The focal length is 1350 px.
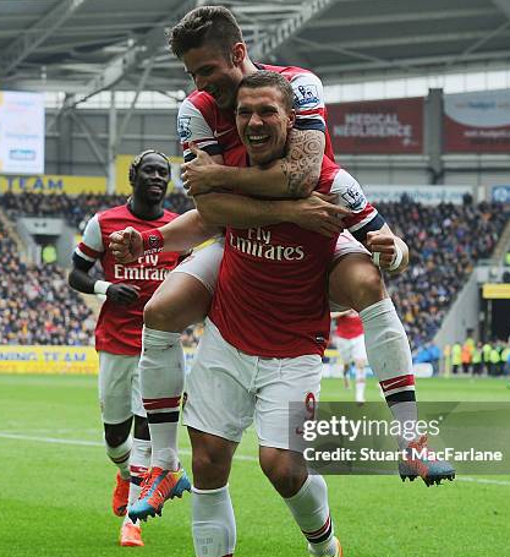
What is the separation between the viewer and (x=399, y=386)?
621 centimetres

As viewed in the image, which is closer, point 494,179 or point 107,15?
point 107,15

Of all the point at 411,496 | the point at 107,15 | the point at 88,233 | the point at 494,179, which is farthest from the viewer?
the point at 494,179

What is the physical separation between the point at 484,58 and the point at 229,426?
54.7 m

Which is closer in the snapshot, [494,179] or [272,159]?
[272,159]

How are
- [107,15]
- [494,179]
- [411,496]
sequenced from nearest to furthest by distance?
[411,496] → [107,15] → [494,179]

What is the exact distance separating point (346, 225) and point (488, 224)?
51.0 meters

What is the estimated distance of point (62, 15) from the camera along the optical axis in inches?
1891

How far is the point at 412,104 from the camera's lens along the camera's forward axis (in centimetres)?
6083

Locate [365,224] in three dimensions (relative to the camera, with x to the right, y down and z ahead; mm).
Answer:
(507, -247, 6228)

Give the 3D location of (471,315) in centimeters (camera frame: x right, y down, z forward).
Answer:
(861, 146, 5375)

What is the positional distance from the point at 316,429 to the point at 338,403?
6.1 inches

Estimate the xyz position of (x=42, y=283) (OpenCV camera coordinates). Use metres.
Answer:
(-8.15, 0.19, 51.78)

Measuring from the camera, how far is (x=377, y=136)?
61102mm

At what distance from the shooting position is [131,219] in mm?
9888

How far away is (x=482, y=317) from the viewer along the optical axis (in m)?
54.5

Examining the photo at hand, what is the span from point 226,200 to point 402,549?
350cm

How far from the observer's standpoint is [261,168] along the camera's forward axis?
6.12 metres

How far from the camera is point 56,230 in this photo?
186 feet

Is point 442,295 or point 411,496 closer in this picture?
point 411,496

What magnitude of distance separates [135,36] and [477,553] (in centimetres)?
4483

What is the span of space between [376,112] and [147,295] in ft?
171

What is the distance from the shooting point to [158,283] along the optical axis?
391 inches
